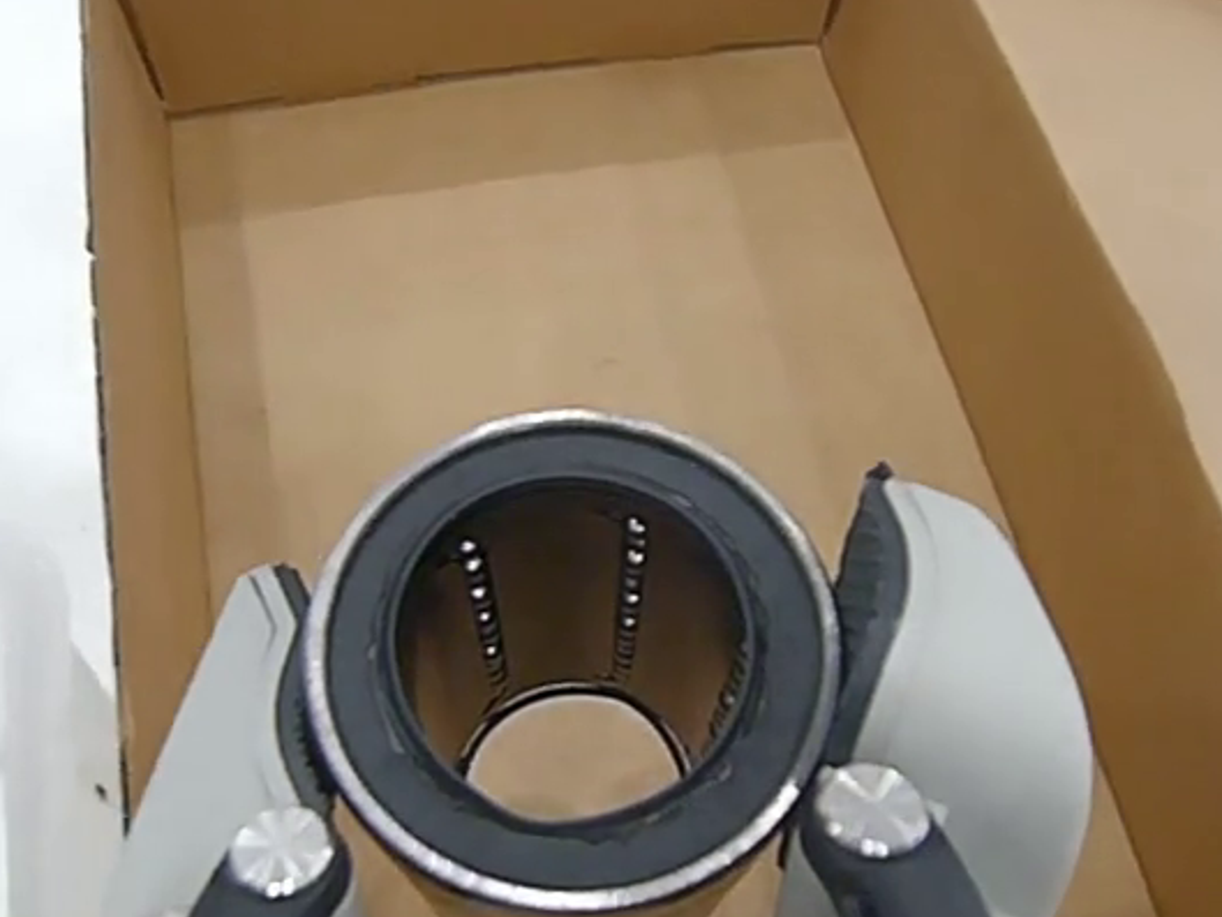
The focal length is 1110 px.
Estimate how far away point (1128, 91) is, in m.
0.28
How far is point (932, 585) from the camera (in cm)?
10.5
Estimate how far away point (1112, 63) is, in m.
0.28
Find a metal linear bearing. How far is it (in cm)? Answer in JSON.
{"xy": [576, 871], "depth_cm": 9.9}
